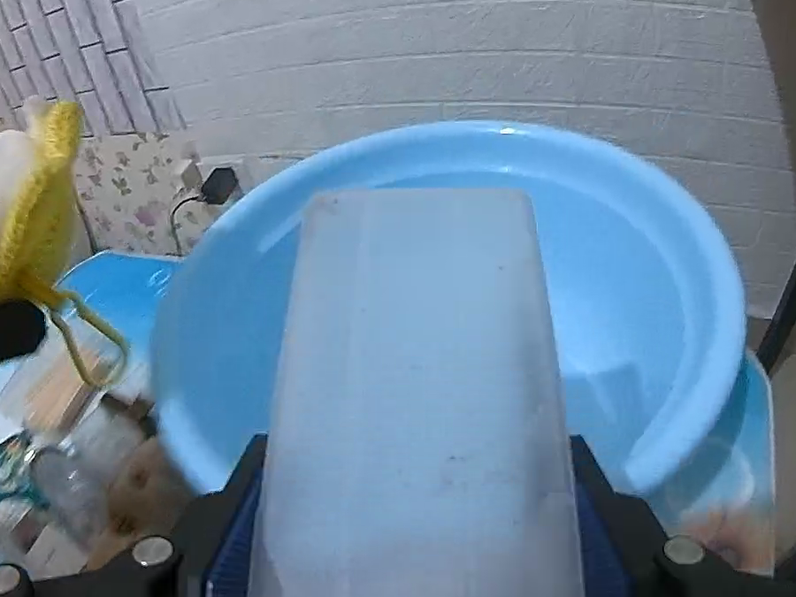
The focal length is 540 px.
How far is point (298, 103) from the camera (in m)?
0.811
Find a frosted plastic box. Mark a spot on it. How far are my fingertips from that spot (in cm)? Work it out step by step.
Where the fingertips would meet: pixel (424, 452), depth ~ 12.9 cm
Frosted plastic box: pixel (417, 514), depth ~ 9.5 cm
Forward = object depth - fingertip depth = 9.5 - 12.9 = -3.4 cm
Right of the fingertips ~ -0.2 cm
Down from the fingertips ~ 0.3 cm
Total distance = sqrt(forward**2 + right**2 + down**2) = sqrt((-3.4)**2 + (-0.2)**2 + 0.3**2) = 3.4 cm
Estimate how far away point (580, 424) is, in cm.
25.8
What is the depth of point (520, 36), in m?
0.636
